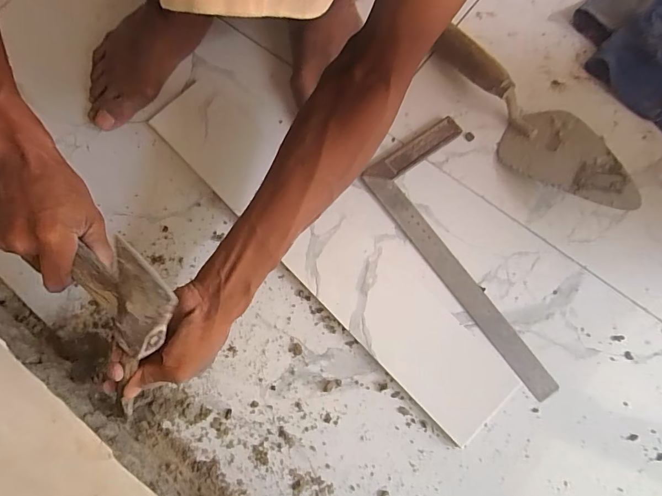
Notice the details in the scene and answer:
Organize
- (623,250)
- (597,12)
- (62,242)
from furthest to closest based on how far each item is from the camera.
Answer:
(597,12), (623,250), (62,242)

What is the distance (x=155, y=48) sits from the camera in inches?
18.18

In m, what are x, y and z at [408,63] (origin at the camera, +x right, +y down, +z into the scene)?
(0.058, -0.141, 0.308)

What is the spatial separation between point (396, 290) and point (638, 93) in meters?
0.370

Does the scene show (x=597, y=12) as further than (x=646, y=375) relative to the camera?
Yes

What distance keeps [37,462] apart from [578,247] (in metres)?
0.523

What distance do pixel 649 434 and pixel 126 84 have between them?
0.671 meters

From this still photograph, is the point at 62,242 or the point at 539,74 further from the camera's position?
the point at 539,74

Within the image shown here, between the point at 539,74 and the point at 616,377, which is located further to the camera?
the point at 539,74

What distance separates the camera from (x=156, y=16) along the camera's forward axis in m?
0.458

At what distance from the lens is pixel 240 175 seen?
17.87 inches

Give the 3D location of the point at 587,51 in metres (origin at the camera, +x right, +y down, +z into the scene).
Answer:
(0.311, -0.241, 0.513)

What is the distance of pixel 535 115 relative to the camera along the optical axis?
1.598 feet

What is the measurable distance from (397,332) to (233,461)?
21.2 centimetres

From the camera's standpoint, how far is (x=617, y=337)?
433mm

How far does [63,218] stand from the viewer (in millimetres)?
307

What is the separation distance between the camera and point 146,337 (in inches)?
11.76

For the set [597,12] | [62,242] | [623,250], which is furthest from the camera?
[597,12]

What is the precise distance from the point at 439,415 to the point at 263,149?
0.343m

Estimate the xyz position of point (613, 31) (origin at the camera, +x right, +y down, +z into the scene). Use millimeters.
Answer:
(336, -260, 505)

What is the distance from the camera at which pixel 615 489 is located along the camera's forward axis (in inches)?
15.90

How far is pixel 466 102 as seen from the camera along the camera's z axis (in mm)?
497

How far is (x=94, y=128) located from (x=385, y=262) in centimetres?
39.1
